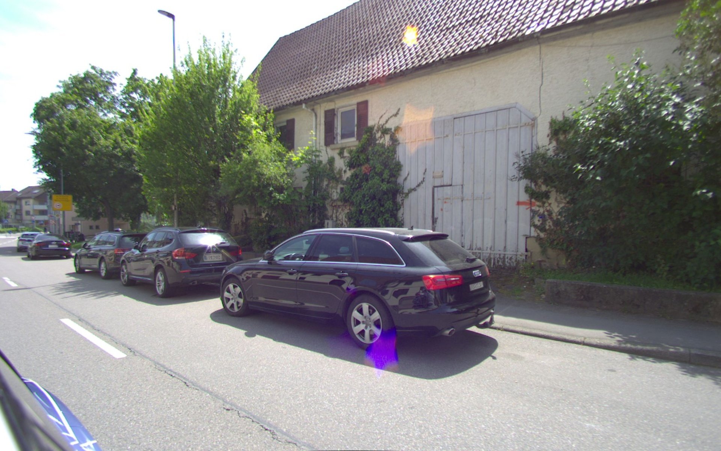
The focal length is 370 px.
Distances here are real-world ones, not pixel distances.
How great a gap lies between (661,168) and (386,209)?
6065 millimetres

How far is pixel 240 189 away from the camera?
35.9 ft

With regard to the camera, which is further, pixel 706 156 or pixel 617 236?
pixel 617 236

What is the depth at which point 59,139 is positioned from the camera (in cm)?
3088

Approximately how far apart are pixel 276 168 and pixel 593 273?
8.45 metres

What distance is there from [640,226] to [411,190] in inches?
215

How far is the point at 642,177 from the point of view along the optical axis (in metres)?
5.47

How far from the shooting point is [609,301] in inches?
223

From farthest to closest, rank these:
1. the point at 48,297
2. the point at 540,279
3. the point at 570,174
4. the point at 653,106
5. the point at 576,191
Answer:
1. the point at 48,297
2. the point at 540,279
3. the point at 570,174
4. the point at 576,191
5. the point at 653,106

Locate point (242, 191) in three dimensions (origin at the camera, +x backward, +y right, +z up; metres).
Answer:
(-10.95, -3.28, 0.93)

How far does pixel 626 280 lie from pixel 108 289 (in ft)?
38.1

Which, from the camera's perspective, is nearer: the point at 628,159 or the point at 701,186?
the point at 701,186

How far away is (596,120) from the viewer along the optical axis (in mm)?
6113

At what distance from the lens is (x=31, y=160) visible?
119 ft

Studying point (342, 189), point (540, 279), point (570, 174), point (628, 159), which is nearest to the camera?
point (628, 159)

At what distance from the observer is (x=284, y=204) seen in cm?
1103

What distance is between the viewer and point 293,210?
11.2 metres

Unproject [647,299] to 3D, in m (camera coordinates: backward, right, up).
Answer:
(-5.40, 4.22, -1.06)

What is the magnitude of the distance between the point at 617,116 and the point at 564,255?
3098mm

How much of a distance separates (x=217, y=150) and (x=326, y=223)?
632 cm

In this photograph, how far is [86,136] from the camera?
3021cm

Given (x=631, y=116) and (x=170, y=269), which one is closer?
(x=631, y=116)

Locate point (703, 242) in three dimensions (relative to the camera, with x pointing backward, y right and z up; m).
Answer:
(-5.56, 5.17, -0.26)
